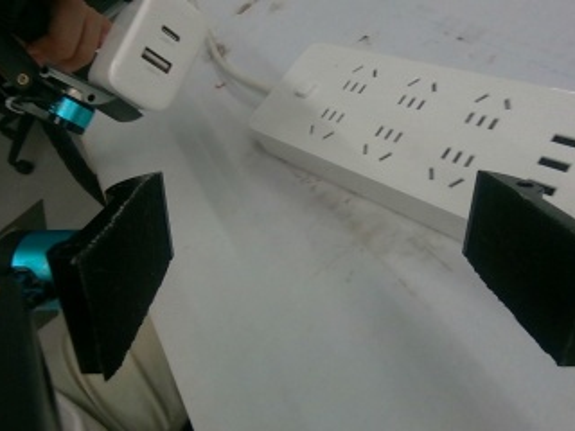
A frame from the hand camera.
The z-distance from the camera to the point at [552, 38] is 24.8 centimeters.
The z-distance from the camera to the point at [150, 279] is 9.7 centimeters.
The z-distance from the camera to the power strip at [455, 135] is 20.9 centimeters.
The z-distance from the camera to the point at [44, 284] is 7.6 centimeters.
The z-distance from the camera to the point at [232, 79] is 36.6 centimeters.
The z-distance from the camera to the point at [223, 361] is 23.2 centimeters.
